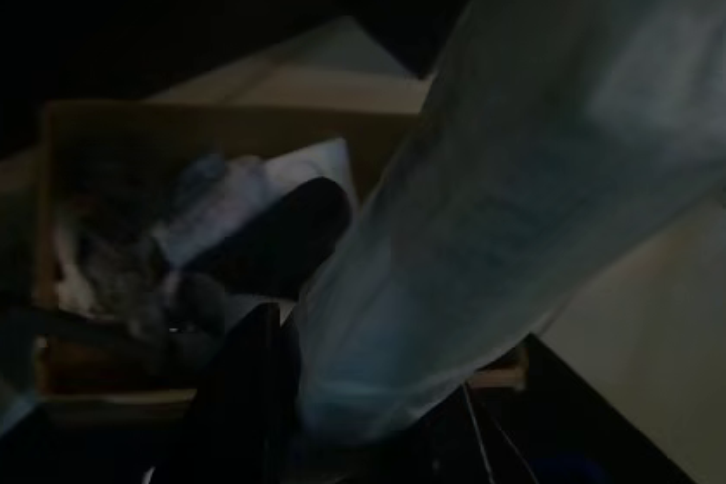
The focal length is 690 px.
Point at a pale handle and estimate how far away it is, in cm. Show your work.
Location: (559, 142)
Edges: (436, 66), (688, 207)
Apparent span = √((688 - 436)² + (207 - 66)²) = 289 px
True span ≈ 2.3 cm
Depth = focal length × true span / apparent span = 690 × 2.3 / 289 = 5.5 cm
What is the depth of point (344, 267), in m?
0.07
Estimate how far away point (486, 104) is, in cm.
5.5
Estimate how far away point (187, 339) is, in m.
0.54
